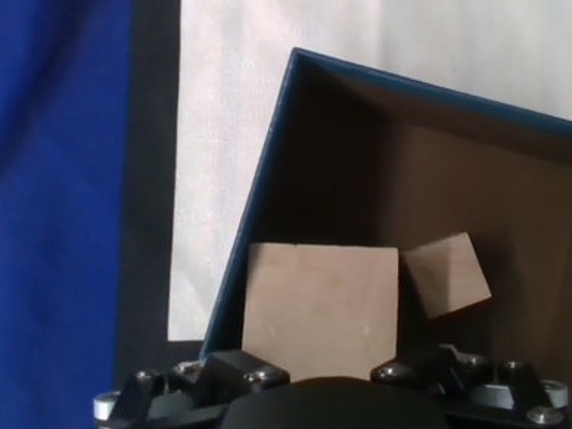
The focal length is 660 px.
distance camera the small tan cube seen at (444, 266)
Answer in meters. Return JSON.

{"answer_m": 0.293}

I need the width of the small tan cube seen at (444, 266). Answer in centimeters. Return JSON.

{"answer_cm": 3.0}

